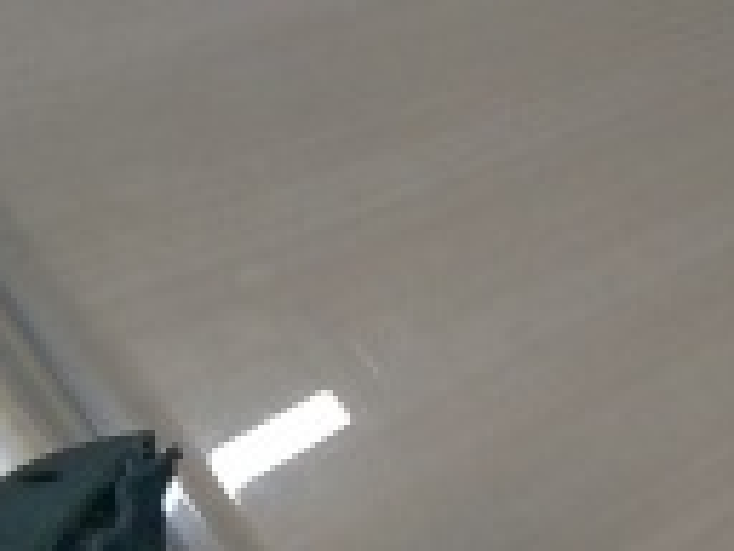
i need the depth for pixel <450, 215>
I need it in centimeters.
roughly 18.9 cm
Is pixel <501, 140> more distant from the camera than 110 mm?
yes
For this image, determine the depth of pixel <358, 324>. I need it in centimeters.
roughly 16.9 cm
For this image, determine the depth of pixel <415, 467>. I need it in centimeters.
roughly 15.9 cm
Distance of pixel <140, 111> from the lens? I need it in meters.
roughly 0.178 m
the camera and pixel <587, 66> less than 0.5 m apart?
yes
